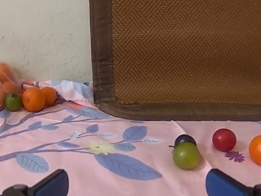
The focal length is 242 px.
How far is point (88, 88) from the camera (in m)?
0.390
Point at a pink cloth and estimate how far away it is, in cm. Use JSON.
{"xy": [76, 195], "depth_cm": 19.1}
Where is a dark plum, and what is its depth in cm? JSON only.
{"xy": [185, 140], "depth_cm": 25.7}
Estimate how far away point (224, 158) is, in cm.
26.5
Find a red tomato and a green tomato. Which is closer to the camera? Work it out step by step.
Red tomato: at (224, 140), depth ≈ 27.3 cm
Green tomato: at (186, 156), depth ≈ 23.4 cm
Comparison: 23.4 < 27.3
Closer to the camera: green tomato
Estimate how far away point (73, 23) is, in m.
0.373
